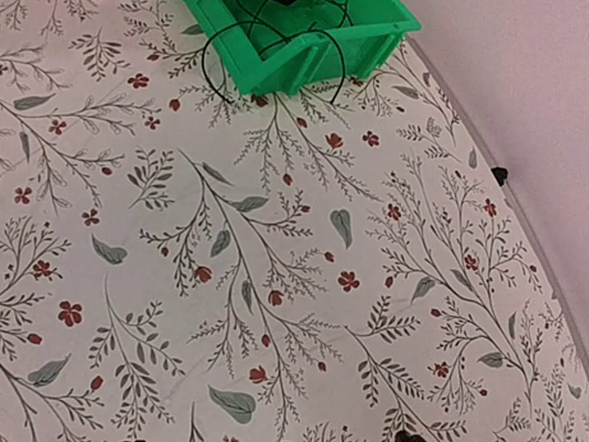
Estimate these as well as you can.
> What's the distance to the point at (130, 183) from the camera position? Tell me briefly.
The point at (130, 183) lies at roughly 29.8 centimetres from the camera.
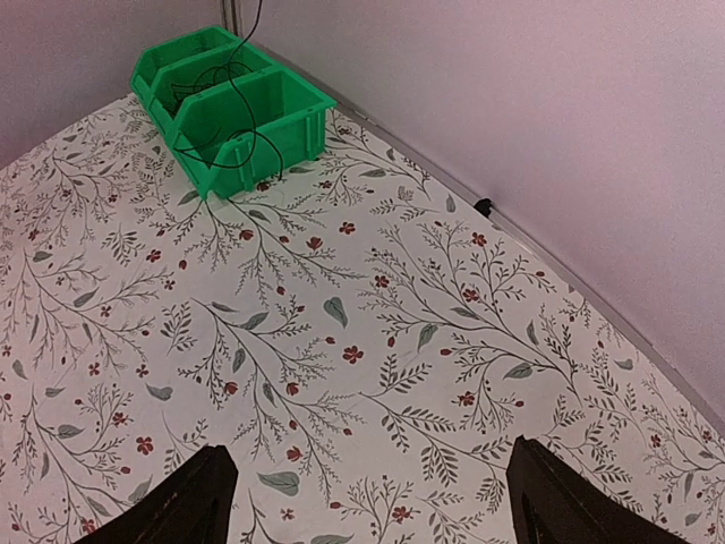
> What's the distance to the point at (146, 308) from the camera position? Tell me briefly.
The point at (146, 308) lies at roughly 33.7 centimetres from the camera.
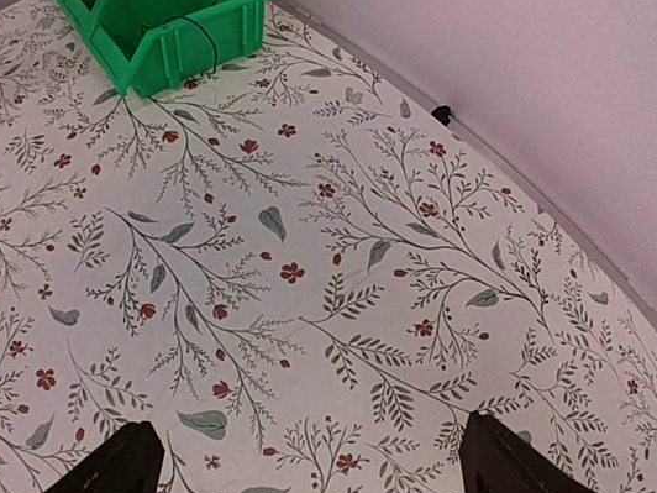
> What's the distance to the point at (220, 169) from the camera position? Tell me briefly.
The point at (220, 169) lies at roughly 34.6 centimetres from the camera.
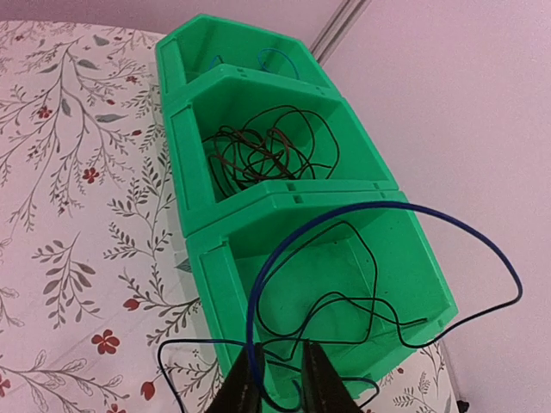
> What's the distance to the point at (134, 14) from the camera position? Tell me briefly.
The point at (134, 14) lies at roughly 35.9 centimetres from the camera.
